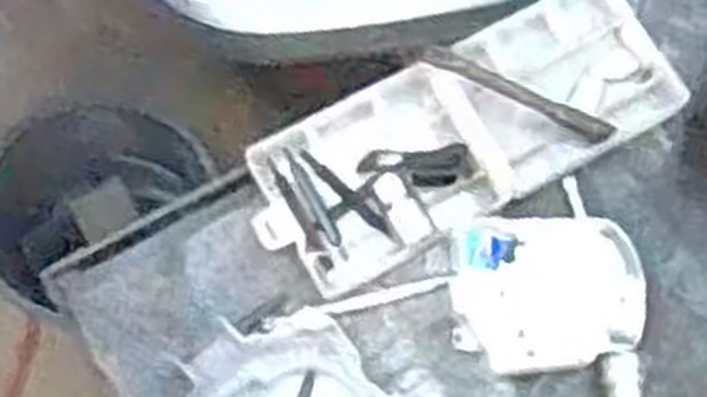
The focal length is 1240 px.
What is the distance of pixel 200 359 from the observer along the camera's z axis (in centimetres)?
58.3

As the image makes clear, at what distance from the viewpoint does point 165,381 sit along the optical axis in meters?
0.588

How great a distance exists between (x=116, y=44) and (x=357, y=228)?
1012 millimetres

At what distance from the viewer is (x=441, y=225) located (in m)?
0.612

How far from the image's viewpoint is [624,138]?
64.1cm

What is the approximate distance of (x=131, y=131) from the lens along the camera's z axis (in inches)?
54.57

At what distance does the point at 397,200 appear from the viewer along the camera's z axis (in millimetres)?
612

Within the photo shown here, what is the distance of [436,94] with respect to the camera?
0.635 metres

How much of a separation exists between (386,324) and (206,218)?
0.107 meters

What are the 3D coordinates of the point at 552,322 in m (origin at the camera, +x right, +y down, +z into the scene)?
(0.094, 0.059, 0.580)

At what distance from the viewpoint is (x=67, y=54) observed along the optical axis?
157.0 cm

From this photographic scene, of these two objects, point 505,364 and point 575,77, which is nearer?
point 505,364

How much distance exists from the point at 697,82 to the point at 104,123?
859 millimetres

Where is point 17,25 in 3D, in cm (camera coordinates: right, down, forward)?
(-42.4, -21.7, 159.4)

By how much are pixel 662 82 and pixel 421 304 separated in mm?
176

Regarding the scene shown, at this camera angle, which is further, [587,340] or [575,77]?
[575,77]

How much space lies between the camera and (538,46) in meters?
0.654

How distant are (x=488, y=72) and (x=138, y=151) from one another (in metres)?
0.805

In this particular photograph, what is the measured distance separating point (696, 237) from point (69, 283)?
0.315m

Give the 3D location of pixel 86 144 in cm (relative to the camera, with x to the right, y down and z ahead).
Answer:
(-29.3, -5.8, 137.5)
